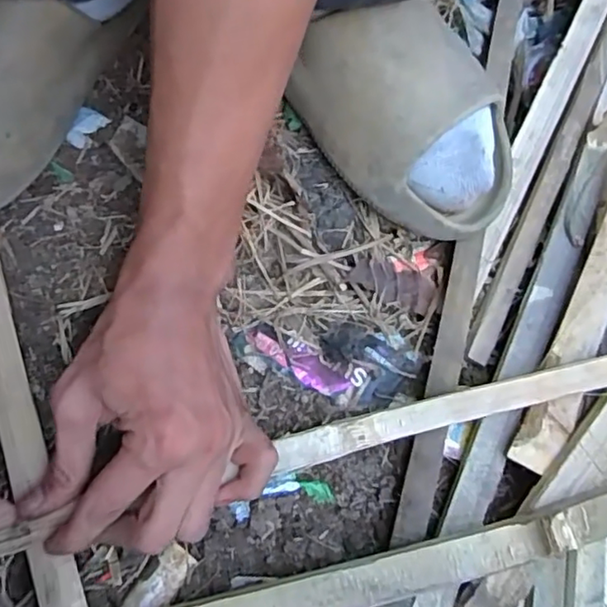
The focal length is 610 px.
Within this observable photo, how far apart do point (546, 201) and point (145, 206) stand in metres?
0.26

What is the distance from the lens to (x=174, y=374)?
0.28m

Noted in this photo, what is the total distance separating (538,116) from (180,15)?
10.71 inches

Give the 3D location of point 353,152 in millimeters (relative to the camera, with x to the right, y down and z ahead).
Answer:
(29, -90, 359)

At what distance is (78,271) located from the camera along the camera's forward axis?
13.75 inches

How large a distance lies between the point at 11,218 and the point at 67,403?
0.450ft

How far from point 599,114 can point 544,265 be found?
4.72 inches

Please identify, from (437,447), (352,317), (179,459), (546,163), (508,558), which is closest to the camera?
(179,459)

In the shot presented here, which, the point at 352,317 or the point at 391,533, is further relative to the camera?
the point at 352,317

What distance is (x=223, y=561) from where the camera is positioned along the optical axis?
1.028ft

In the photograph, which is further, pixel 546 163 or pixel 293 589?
pixel 546 163

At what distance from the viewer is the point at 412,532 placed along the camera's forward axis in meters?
0.32

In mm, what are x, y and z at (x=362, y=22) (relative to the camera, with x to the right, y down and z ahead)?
(33, -158, 338)

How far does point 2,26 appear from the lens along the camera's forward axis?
315mm

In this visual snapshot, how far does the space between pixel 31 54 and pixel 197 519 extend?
26.0 centimetres

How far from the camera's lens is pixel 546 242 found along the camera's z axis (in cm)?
38.3

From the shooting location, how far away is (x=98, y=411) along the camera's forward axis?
283 mm

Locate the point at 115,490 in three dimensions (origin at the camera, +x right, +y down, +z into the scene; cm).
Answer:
(-8.4, 8.3, 26.9)

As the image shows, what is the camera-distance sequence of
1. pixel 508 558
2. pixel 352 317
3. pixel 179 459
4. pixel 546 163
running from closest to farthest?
pixel 179 459
pixel 508 558
pixel 352 317
pixel 546 163

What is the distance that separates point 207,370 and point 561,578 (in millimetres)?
209

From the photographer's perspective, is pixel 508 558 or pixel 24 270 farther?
pixel 24 270

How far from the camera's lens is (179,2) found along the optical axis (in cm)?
23.5

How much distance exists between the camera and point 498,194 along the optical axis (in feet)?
1.20
